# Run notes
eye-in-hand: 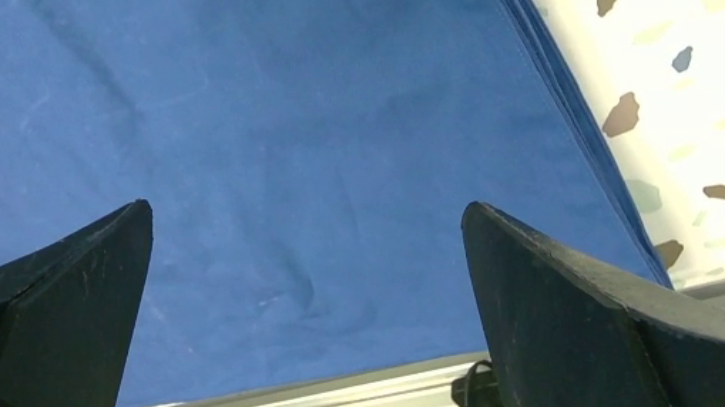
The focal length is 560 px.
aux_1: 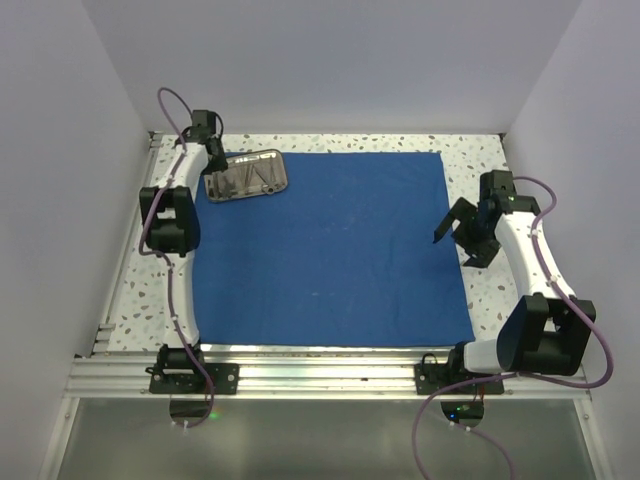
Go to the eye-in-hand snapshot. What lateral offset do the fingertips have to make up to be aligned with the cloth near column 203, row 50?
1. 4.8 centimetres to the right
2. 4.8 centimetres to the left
2
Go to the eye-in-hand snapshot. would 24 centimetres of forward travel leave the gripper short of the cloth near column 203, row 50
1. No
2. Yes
1
